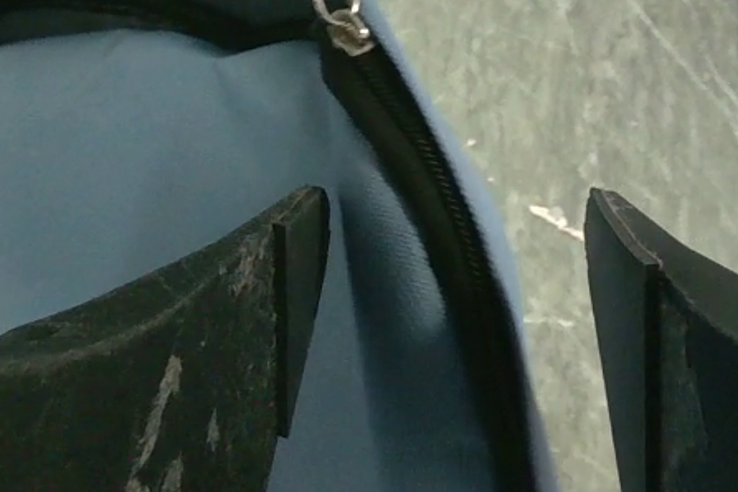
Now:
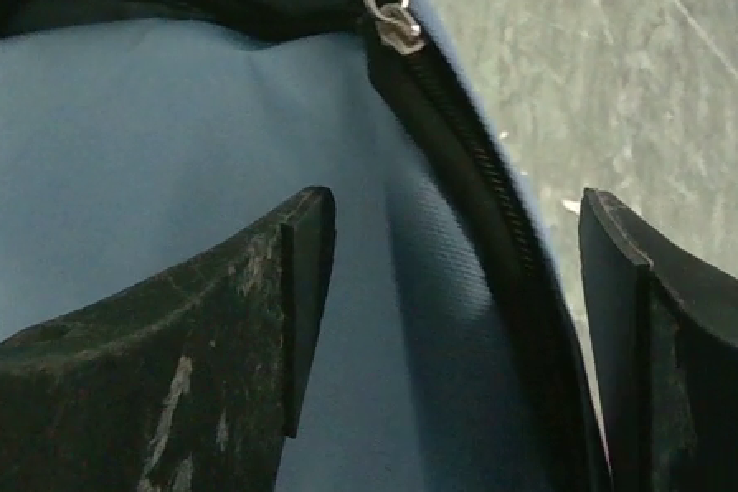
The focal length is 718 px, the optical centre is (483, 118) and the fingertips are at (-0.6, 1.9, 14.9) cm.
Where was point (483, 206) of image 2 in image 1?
[435, 212]
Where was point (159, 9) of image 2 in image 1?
[131, 20]
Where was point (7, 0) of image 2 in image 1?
out of view
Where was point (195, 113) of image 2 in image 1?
[166, 119]
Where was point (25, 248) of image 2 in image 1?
[2, 250]
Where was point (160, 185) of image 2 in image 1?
[132, 188]
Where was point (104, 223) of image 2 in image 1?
[78, 225]
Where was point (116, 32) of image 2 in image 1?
[89, 42]
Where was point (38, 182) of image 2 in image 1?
[14, 187]
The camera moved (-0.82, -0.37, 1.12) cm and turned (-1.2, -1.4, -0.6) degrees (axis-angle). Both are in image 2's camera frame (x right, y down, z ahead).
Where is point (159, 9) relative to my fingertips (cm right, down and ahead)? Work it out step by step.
Same point in image 1: (131, 20)
Lens distortion: small
Corrected for the turn = (131, 20) rotated by (1.2, 1.4, 0.6) degrees = (153, 2)
Shift in y = 2 - 9 = -7 px, too small to triangulate
Depth by eye: about 20.6 cm
Right of the camera = (x - centre x) * depth / focal length = (159 - 483) * 20.6 / 718 = -9.3 cm
Down from the camera = (y - centre y) * depth / focal length = (9 - 118) * 20.6 / 718 = -3.1 cm
Offset = (right, down, depth) - fingertips = (-9.3, -3.1, 20.6) - (-0.6, 1.9, 14.9) = (-8.7, -5.0, 5.7) cm
Between the fingers? no
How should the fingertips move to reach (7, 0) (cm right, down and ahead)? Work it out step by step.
Same point in image 1: out of view, so can't triangulate
Depth by eye: about 20.2 cm
Right of the camera: about -13.6 cm
Down from the camera: about -3.4 cm
Offset = (right, down, depth) - fingertips = (-13.6, -3.4, 20.2) - (-0.6, 1.9, 14.9) = (-13.0, -5.3, 5.3) cm
Between the fingers? no
